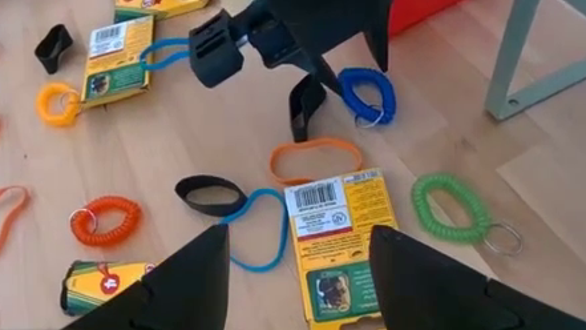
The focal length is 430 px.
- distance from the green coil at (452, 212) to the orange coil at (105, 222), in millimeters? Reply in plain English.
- The real-world distance between the green coil at (452, 212) and the orange coil at (105, 222) is approximately 265 millimeters.
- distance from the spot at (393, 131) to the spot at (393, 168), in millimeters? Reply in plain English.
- The real-world distance between the spot at (393, 131) and the spot at (393, 168) is approximately 33 millimeters.
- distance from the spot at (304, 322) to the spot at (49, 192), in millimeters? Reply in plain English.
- The real-world distance between the spot at (304, 322) and the spot at (49, 192) is approximately 251 millimeters.
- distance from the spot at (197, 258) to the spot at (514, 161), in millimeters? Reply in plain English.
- The real-world distance between the spot at (197, 258) and the spot at (514, 161) is approximately 288 millimeters.
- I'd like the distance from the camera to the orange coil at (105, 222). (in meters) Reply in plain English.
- The distance from the camera to the orange coil at (105, 222) is 0.342 meters.
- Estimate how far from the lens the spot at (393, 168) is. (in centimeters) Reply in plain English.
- In this image, the depth of the spot at (393, 168) is roughly 32.3 centimeters.
